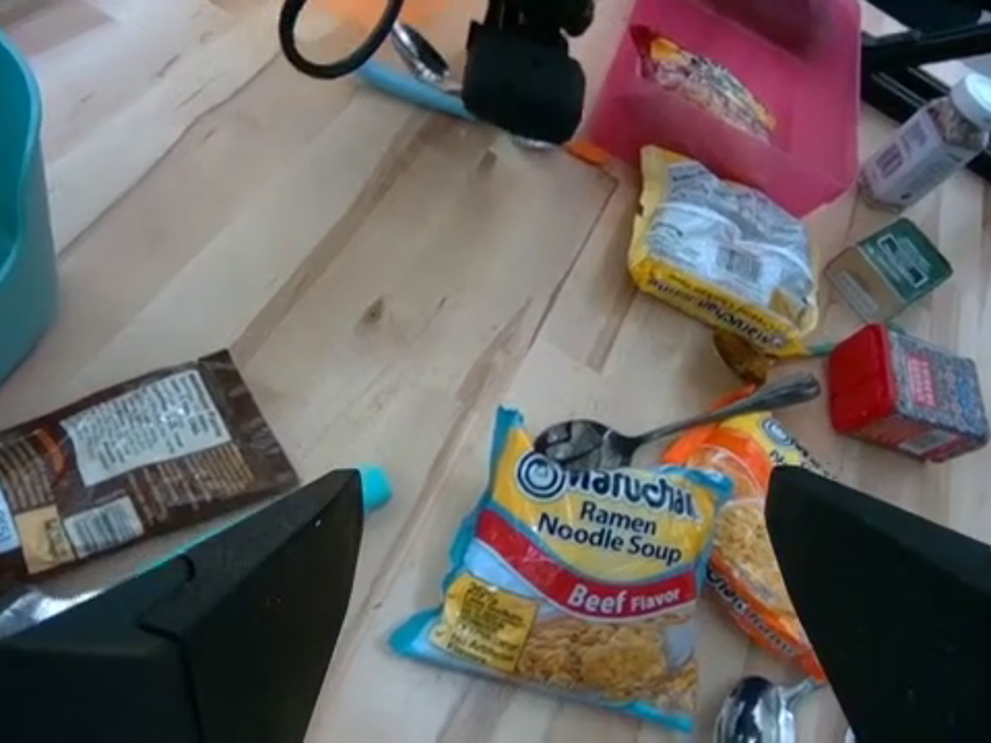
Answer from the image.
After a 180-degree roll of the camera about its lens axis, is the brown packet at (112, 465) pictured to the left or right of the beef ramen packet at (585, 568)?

Right.

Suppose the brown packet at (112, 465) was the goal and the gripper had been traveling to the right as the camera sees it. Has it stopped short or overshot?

Overshot.

